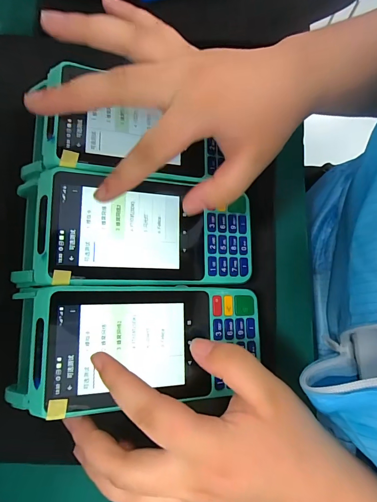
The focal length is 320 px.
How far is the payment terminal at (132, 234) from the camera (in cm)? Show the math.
Edges: (25, 227), (250, 225)
True size: about 16.1 cm
Apparent size = sqrt((250 - 25)^2 + (227 - 225)^2) = 225 px
Distance from the camera = focal length * true size / apparent size = 320 * 16.1 / 225 = 22.9 cm
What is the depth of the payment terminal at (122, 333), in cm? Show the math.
Edges: (19, 352), (259, 352)
True size: about 16.0 cm
Apparent size = 259 - 19 = 240 px
Distance from the camera = focal length * true size / apparent size = 320 * 16.0 / 240 = 21.3 cm
